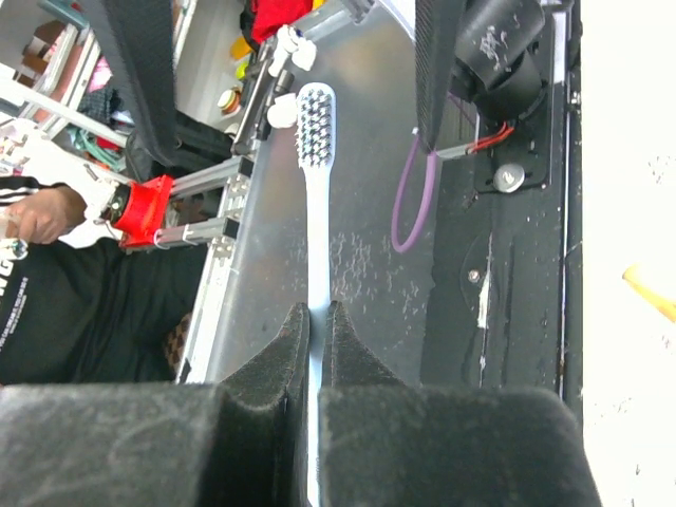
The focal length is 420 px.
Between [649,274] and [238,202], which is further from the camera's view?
[238,202]

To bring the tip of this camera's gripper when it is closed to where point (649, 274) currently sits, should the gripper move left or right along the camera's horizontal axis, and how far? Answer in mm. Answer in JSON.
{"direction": "right", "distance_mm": 177}

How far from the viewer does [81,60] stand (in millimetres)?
1605

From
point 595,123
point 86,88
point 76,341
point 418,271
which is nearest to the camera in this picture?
point 595,123

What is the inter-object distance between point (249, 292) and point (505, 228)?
1.303 feet

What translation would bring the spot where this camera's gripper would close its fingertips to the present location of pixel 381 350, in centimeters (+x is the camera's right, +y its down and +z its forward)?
(4.9, 8.1, 29.5)

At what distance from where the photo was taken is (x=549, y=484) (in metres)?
0.029

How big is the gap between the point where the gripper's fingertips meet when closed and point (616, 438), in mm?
271

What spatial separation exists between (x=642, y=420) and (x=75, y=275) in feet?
3.306

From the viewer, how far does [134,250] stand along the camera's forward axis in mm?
960

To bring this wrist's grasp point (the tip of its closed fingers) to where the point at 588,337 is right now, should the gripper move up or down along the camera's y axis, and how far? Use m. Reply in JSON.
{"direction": "down", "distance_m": 0.044}

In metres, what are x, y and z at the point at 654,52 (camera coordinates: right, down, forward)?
(0.269, -0.175, 0.351)

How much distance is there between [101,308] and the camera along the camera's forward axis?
90.1 centimetres

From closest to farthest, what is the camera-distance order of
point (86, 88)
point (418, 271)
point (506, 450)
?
1. point (506, 450)
2. point (418, 271)
3. point (86, 88)

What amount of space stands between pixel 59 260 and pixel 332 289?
710 millimetres

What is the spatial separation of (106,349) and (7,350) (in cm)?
17.2

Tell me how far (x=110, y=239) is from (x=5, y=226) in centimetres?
31.4

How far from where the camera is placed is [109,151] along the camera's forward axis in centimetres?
177.1

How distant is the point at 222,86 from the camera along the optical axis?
2297 millimetres

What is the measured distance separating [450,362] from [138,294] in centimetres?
80.1

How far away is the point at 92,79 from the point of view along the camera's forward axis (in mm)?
1642

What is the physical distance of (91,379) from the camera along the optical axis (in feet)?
2.875

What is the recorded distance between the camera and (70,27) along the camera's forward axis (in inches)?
67.49

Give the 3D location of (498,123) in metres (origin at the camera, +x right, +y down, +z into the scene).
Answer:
(0.160, -0.136, 0.420)

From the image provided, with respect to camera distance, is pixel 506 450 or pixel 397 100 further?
pixel 397 100

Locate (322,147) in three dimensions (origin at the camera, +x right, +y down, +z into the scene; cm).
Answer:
(-0.5, -2.8, 10.7)
